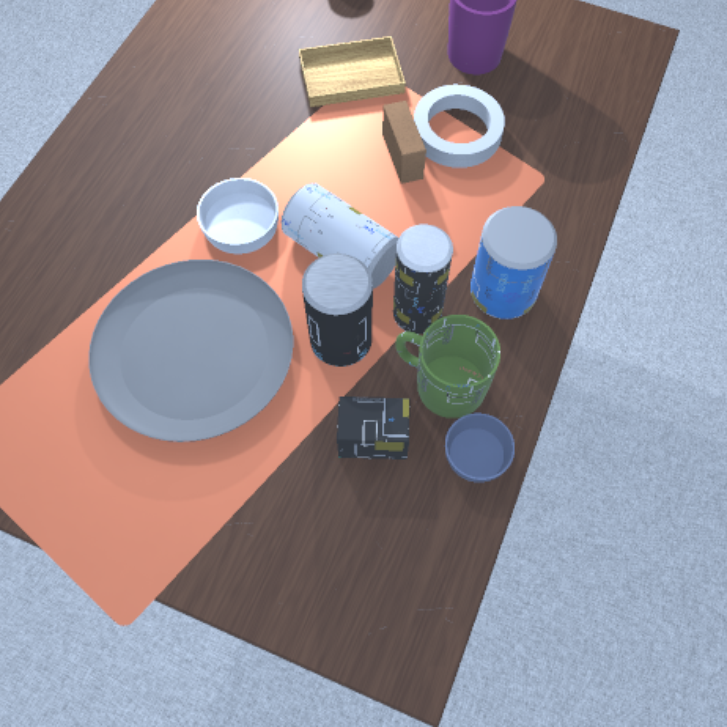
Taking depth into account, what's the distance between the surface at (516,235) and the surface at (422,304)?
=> 11 centimeters
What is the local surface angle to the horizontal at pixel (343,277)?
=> 0 degrees
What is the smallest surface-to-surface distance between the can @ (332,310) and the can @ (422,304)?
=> 3 centimeters
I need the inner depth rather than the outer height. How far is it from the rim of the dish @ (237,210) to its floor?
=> 2 centimeters
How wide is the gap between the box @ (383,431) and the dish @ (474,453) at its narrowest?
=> 4 centimeters
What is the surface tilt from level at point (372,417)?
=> 0 degrees
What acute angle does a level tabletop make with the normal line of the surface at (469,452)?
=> 90 degrees
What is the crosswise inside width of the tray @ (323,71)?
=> 8 centimeters
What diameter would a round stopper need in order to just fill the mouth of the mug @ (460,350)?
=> 7 centimeters
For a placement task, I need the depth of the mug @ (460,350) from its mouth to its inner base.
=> 8 centimeters
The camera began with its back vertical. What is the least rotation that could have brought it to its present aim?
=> 65 degrees
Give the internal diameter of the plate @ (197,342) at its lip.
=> 21 centimeters
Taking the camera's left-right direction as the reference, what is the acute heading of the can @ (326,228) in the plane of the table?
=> 39 degrees
